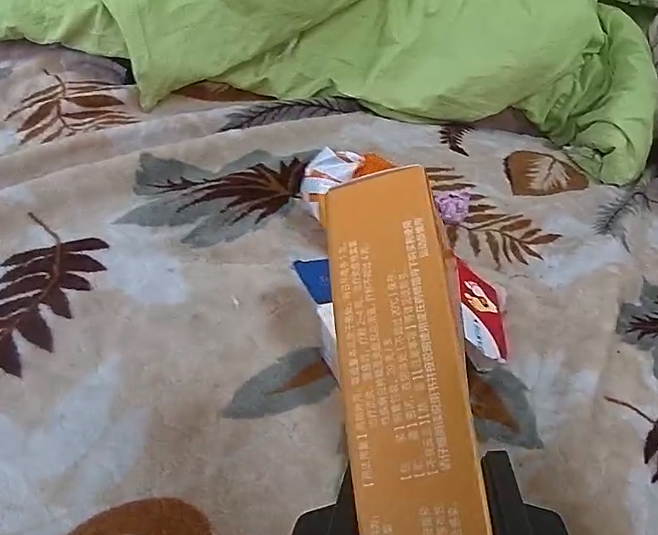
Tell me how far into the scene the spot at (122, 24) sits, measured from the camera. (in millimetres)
409 millimetres

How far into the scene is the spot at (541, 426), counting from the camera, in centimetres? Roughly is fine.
24 centimetres

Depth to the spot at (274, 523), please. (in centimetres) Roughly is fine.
18 centimetres

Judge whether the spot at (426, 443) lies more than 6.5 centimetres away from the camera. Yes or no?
Yes

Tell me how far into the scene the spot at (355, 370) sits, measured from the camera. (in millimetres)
96 millimetres

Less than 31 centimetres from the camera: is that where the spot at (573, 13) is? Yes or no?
No

